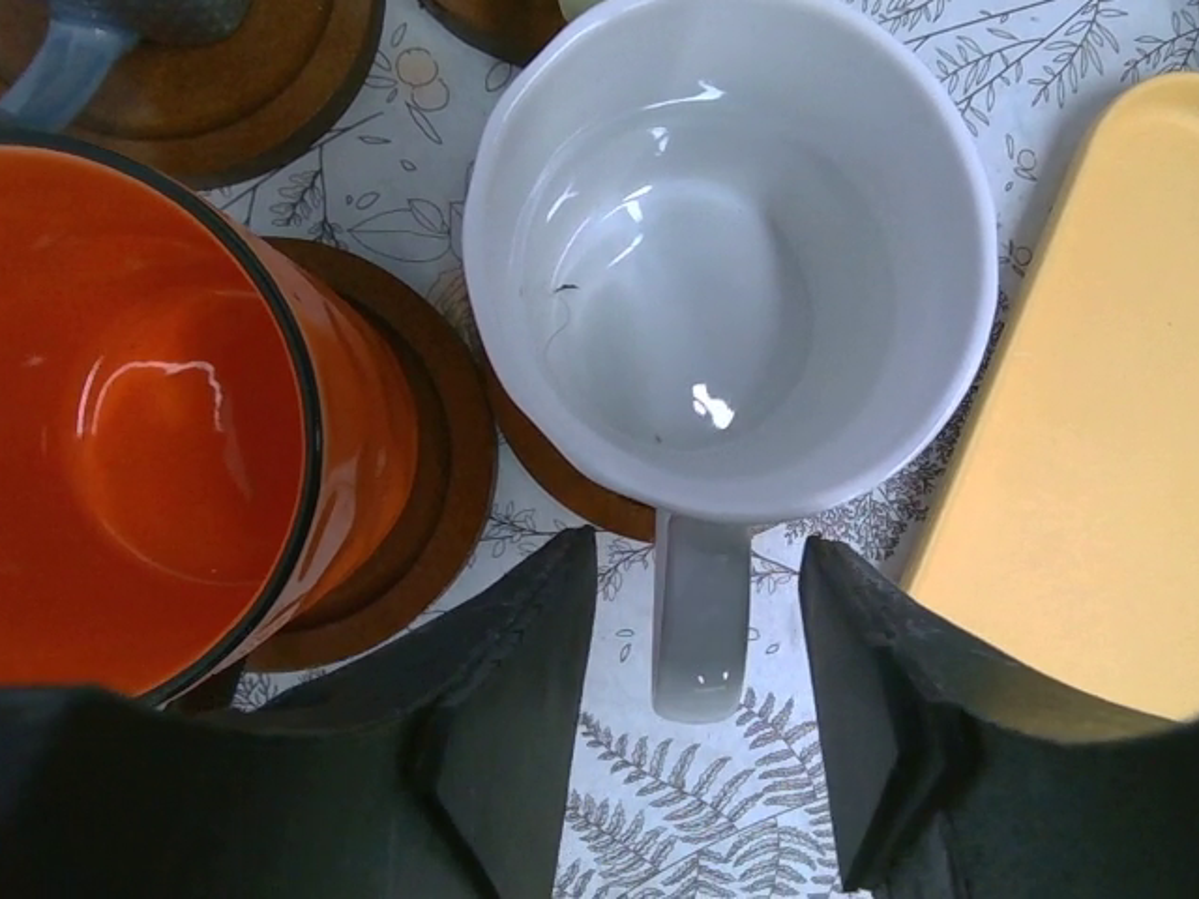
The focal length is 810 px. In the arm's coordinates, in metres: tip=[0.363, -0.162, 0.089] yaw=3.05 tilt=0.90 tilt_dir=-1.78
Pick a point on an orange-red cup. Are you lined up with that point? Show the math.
Orange-red cup: pixel (117, 412)
Spot straight below the gripper: (698, 559)
Gap right in the image ≈ -0.132 m
Gap up in the image ≈ 0.030 m
Image right, in the arm's axes = (cos(yaw), sin(yaw)) = (cos(3.05), sin(3.05)) = (-0.996, 0.091)
Image up, in the arm's axes = (-sin(yaw), cos(yaw)) = (-0.091, -0.996)
Move = gap right * image right + gap up * image up = -0.132 * (-0.996, 0.091) + 0.030 * (-0.091, -0.996) = (0.129, -0.042) m
New position = tip + move = (0.363, -0.162) + (0.129, -0.042) = (0.492, -0.204) m
Distance to move = sqrt(0.129^2 + (-0.042)^2) = 0.136 m
Lined up (within 0.02 m)? 0.136 >= 0.02, so no
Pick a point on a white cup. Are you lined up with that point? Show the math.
White cup: pixel (731, 265)
Spot straight below the gripper: (698, 559)
Gap right in the image ≈ 0.017 m
Gap up in the image ≈ 0.073 m
Image right, in the arm's axes = (cos(yaw), sin(yaw)) = (cos(3.05), sin(3.05)) = (-0.996, 0.091)
Image up, in the arm's axes = (-sin(yaw), cos(yaw)) = (-0.091, -0.996)
Move = gap right * image right + gap up * image up = 0.017 * (-0.996, 0.091) + 0.073 * (-0.091, -0.996) = (-0.024, -0.071) m
New position = tip + move = (0.363, -0.162) + (-0.024, -0.071) = (0.339, -0.233) m
Distance to move = sqrt((-0.024)^2 + (-0.071)^2) = 0.075 m
Lined up (within 0.02 m)? 0.075 >= 0.02, so no
